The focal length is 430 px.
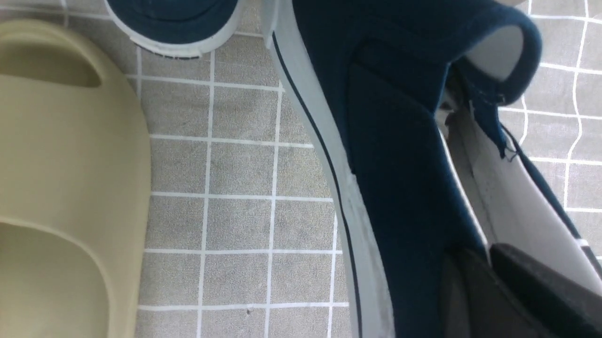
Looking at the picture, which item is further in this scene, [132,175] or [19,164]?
[132,175]

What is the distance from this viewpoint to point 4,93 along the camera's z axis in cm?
23.8

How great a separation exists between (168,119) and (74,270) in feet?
0.39

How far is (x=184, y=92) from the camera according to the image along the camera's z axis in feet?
1.00

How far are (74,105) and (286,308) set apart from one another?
0.658 feet

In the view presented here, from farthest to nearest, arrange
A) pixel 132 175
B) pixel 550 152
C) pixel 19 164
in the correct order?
pixel 550 152 → pixel 132 175 → pixel 19 164

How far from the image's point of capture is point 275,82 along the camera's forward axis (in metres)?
0.31

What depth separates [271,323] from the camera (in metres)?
0.32

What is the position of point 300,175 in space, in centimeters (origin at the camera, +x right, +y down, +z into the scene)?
(-0.1, 0.2, 32.0)

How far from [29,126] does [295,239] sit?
18.5 cm

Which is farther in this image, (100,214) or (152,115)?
(152,115)

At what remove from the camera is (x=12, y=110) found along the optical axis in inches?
9.26

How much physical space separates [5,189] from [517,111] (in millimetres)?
353

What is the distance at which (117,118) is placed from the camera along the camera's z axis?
266 mm

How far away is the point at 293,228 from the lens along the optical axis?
32.1 centimetres

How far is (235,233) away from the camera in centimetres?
31.4

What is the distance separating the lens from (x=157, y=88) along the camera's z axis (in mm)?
301

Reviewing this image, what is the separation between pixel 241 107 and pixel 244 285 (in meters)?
0.13

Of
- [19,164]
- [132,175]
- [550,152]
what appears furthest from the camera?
[550,152]

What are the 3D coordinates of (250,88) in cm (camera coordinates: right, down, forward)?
(-3.7, -6.2, 31.1)

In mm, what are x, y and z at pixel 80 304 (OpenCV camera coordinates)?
(-146, 87, 283)

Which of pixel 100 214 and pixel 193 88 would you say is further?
pixel 193 88

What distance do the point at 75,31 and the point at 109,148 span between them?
0.10m
